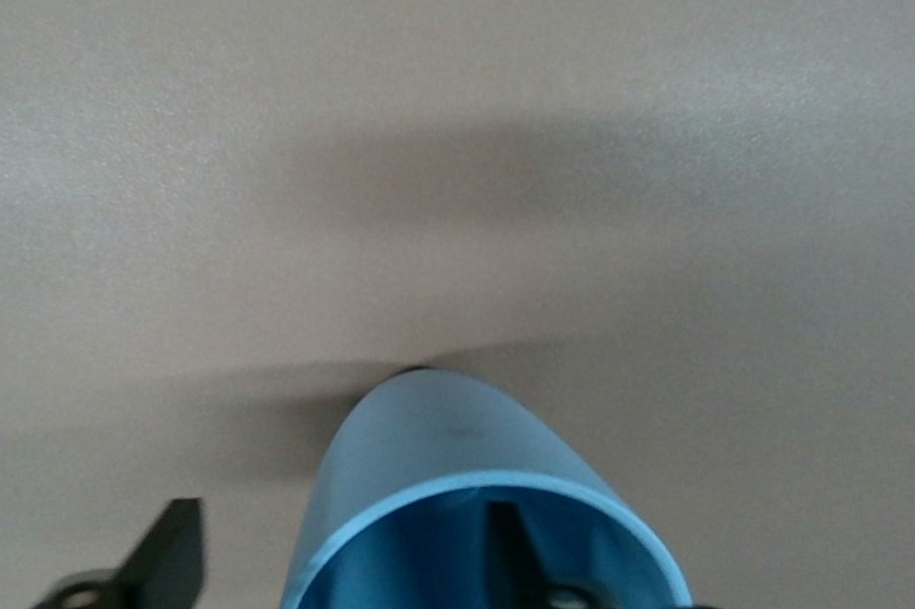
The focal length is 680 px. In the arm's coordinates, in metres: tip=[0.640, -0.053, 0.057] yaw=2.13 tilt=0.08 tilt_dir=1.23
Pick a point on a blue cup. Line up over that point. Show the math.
Blue cup: at (432, 520)
Going straight down, the gripper lands at: (341, 556)
Gap right in the image: about 0.027 m
Gap up in the image: about -0.012 m (as if seen from straight overhead; perspective puts the point's pixel above the landing spot)
Image right, in the arm's axes = (cos(yaw), sin(yaw)) = (cos(2.13), sin(2.13)) = (-0.531, 0.848)
Image up, in the arm's axes = (-sin(yaw), cos(yaw)) = (-0.848, -0.531)
Move = gap right * image right + gap up * image up = 0.027 * (-0.531, 0.848) + (-0.012) * (-0.848, -0.531) = (-0.004, 0.029) m
New position = tip + move = (0.640, -0.053) + (-0.004, 0.029) = (0.636, -0.024) m
Length of the move = sqrt((-0.004)^2 + 0.029^2) = 0.029 m
Lined up before the move (within 0.02 m)? 0.029 >= 0.02, so no
